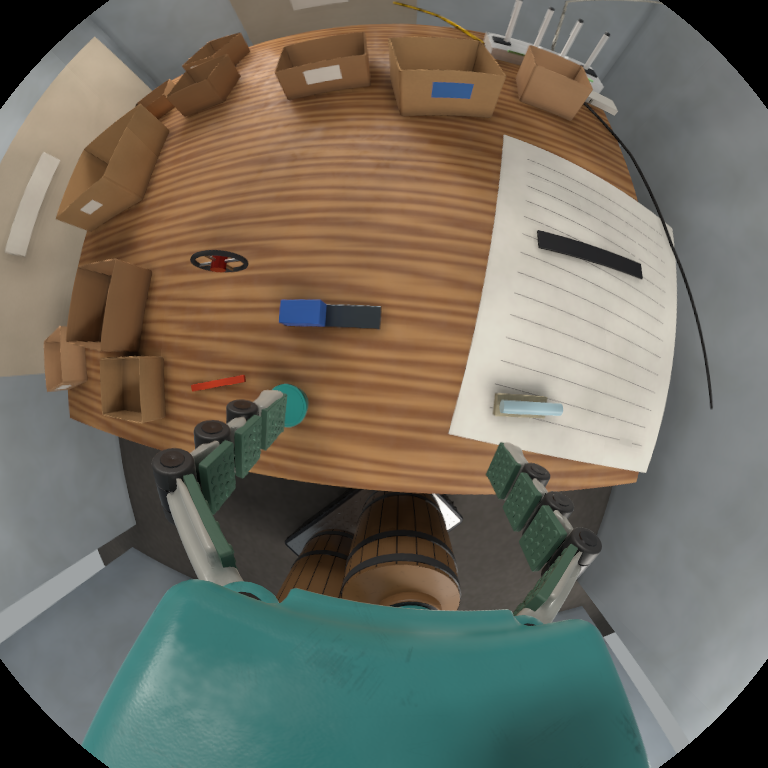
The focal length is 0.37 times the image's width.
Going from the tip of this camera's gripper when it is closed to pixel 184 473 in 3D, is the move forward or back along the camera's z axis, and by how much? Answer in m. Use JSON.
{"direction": "back", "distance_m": 0.080}

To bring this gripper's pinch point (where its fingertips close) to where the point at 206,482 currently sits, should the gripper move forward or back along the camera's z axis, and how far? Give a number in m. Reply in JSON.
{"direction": "back", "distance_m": 0.072}

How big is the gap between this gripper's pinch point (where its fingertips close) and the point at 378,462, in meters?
0.511

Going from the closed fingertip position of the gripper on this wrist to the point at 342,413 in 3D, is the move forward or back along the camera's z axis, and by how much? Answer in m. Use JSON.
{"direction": "forward", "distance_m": 0.484}

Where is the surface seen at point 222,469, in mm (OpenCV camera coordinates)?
(-55, 29, 84)

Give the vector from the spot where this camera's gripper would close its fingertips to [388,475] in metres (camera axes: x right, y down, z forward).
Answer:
(0.006, 0.183, 0.489)

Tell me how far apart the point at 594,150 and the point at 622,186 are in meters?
0.153

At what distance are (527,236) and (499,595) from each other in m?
2.016

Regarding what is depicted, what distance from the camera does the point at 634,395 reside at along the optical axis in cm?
58.0

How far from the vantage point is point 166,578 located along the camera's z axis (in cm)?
144.6

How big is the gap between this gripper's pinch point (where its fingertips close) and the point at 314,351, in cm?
51.4

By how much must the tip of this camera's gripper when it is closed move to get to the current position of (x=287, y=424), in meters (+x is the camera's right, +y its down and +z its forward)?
(-0.214, 0.059, 0.442)

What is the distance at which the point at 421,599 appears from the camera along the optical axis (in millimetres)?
628

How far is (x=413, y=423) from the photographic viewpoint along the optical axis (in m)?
0.624

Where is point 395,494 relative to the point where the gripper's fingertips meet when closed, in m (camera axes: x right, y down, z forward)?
(0.042, 0.412, 0.930)

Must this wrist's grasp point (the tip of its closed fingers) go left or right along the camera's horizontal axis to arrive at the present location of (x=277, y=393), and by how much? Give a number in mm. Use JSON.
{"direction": "left", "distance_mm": 58}

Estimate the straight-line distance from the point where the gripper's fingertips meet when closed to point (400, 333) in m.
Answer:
0.485

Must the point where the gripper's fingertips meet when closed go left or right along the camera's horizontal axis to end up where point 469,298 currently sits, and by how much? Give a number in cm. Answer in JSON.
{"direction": "right", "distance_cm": 18.6}

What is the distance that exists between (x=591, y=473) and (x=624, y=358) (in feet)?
1.071

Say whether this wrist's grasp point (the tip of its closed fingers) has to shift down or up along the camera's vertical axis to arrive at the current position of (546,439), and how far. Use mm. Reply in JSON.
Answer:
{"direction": "down", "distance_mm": 106}
